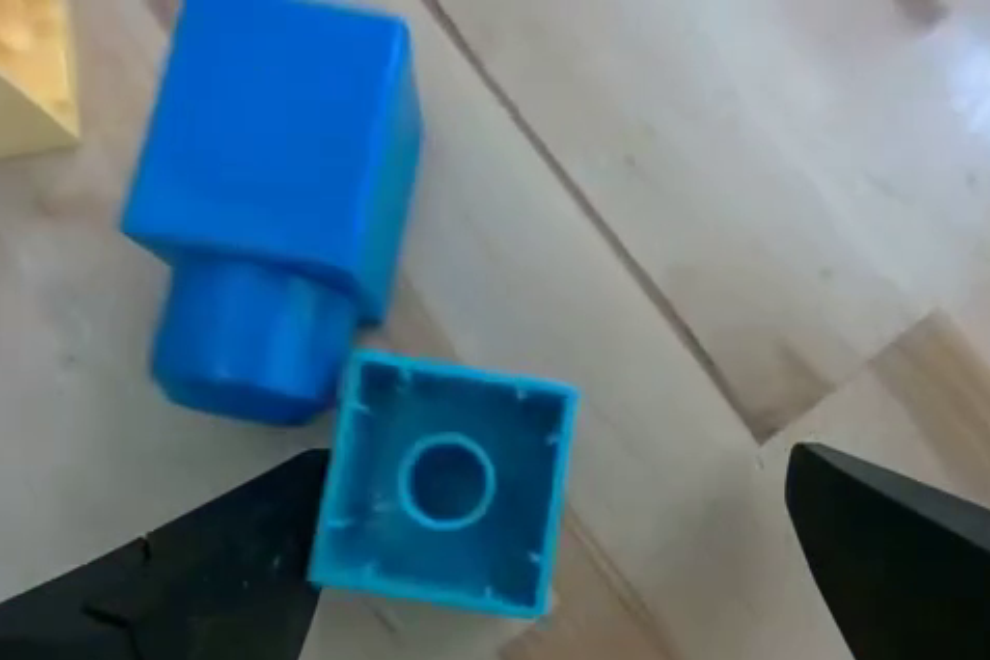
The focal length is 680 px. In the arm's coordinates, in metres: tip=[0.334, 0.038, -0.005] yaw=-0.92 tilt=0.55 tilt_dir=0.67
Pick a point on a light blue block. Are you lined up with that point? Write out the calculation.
Light blue block: pixel (447, 488)
Where the gripper would land: (579, 485)
Gap right in the picture ≈ -0.020 m
Gap up in the picture ≈ 0.000 m
Picture right, in the arm's axes = (cos(yaw), sin(yaw)) = (cos(-0.92), sin(-0.92)) = (0.606, -0.796)
Picture up, in the arm's axes = (-sin(yaw), cos(yaw)) = (0.796, 0.606)
Move = gap right × picture right + gap up × picture up = -0.020 × (0.606, -0.796) + 0.000 × (0.796, 0.606) = (-0.012, 0.016) m
Target = tip + move = (0.334, 0.038) + (-0.012, 0.016) = (0.322, 0.054) m
Distance to move = √((-0.012)² + 0.016²) = 0.02000 m
Lined up (within 0.02 m)? 0.02000 ≥ 0.02, so no
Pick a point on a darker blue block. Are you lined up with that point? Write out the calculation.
Darker blue block: pixel (281, 187)
Where the gripper would land: (579, 485)
Gap right in the picture ≈ -0.041 m
Gap up in the picture ≈ 0.039 m
Picture right, in the arm's axes = (cos(yaw), sin(yaw)) = (cos(-0.92), sin(-0.92)) = (0.606, -0.796)
Picture up, in the arm's axes = (-sin(yaw), cos(yaw)) = (0.796, 0.606)
Move = gap right × picture right + gap up × picture up = -0.041 × (0.606, -0.796) + 0.039 × (0.796, 0.606) = (0.006, 0.056) m
Target = tip + move = (0.334, 0.038) + (0.006, 0.056) = (0.340, 0.094) m
Distance to move = √(0.006² + 0.056²) = 0.056 m
Lined up (within 0.02 m)? 0.056 ≥ 0.02, so no
